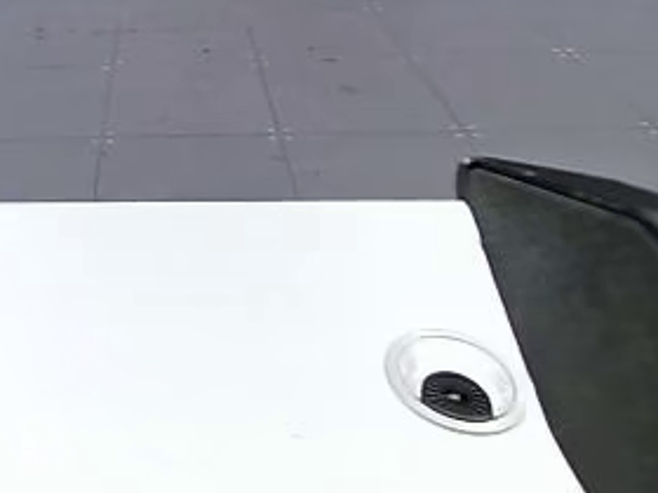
Seen from the camera, the spot at pixel (492,205) lies at a depth of 9.7 cm.
As the crow flies, the spot at pixel (522,447) to the spot at pixel (363,294) is 11.6 cm.
The picture puts the spot at pixel (363,294) at a depth of 43.2 cm.
